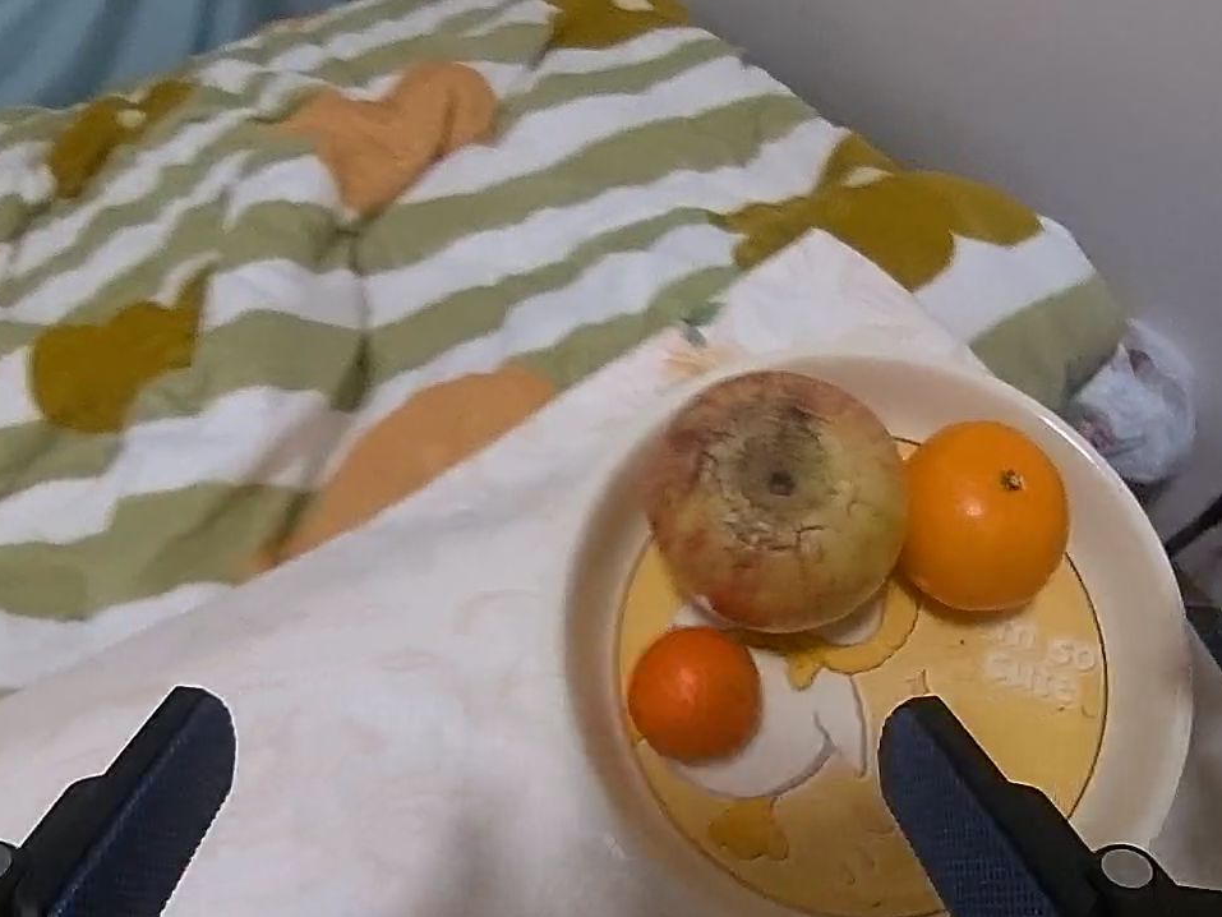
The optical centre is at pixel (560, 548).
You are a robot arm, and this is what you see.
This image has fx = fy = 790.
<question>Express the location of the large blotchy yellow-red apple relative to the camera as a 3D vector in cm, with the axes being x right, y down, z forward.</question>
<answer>[5.2, 0.5, 18.9]</answer>
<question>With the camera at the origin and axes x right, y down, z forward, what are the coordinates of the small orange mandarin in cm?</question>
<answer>[3.4, 5.1, 19.3]</answer>
